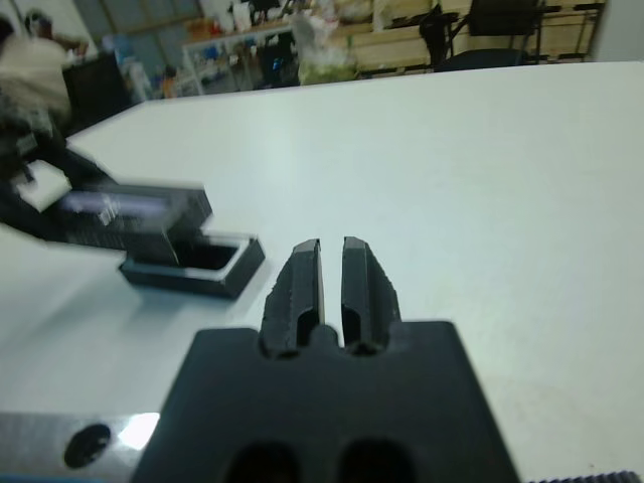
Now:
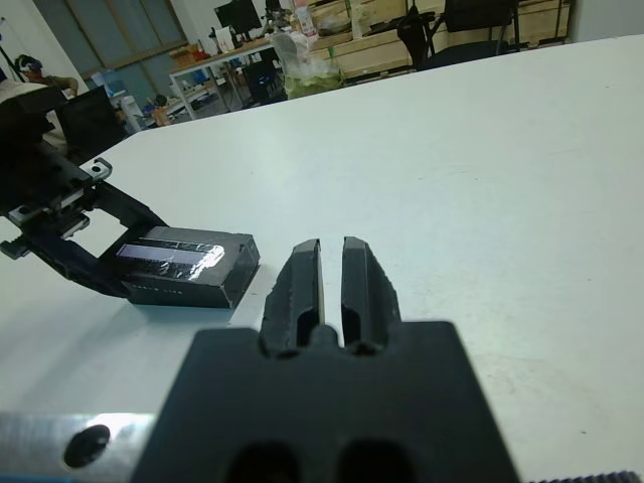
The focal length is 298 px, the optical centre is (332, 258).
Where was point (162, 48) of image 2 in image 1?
[176, 17]
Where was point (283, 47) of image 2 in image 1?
[301, 31]
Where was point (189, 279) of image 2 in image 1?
moved
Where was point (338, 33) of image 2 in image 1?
[359, 23]
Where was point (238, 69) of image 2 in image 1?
[253, 48]
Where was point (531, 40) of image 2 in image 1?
[551, 54]
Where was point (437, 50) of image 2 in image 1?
[456, 53]
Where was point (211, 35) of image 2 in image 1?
[229, 10]
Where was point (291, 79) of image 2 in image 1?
[306, 65]
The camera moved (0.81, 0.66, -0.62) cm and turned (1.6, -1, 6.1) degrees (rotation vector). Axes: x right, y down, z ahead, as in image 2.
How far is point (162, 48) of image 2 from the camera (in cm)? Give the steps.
In image 1: (176, 17)
Lens distortion: small
Corrected for the turn = (176, 17) rotated by (-1.6, 1, -6.1) degrees = (162, 50)
Shift in y = 50 - 48 = 2 px, too small to triangulate
Depth ~ 407.4 cm
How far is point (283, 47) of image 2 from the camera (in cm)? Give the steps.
In image 1: (301, 31)
Lens distortion: small
Corrected for the turn = (301, 31) rotated by (-1.6, 1, -6.1) degrees = (284, 49)
Shift in y = 49 - 47 = 2 px, too small to triangulate
Depth ~ 246.8 cm
